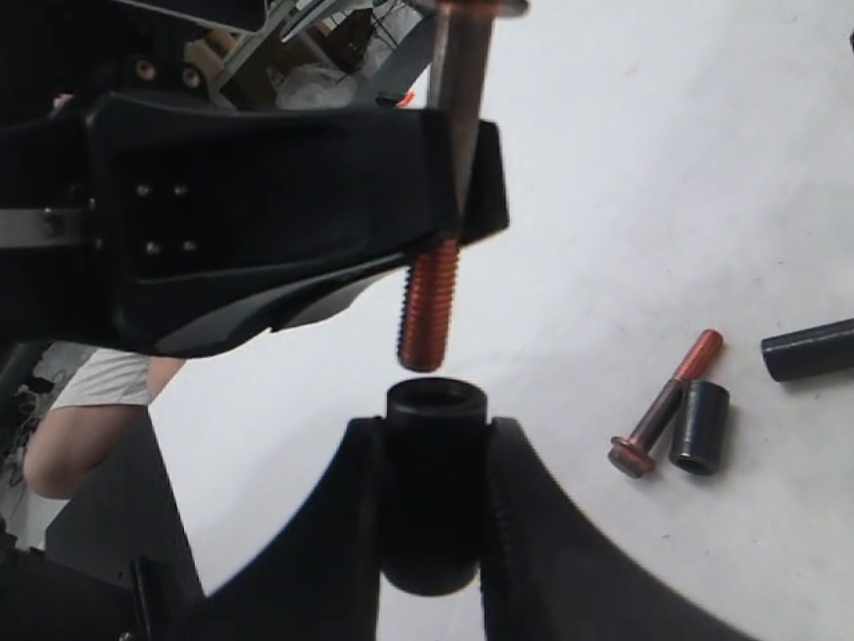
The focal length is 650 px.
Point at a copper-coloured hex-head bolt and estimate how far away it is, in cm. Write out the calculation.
Location: (630, 457)
Edges: (623, 470), (698, 338)
Span in pixels = √((698 - 623)² + (470 - 338)²) = 152 px
True span ≈ 6.9 cm
Depth = focal length × true span / span in pixels = 650 × 6.9 / 152 = 29.5 cm
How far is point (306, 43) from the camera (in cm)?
276.8
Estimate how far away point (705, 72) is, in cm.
41.7
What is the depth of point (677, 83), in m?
0.429
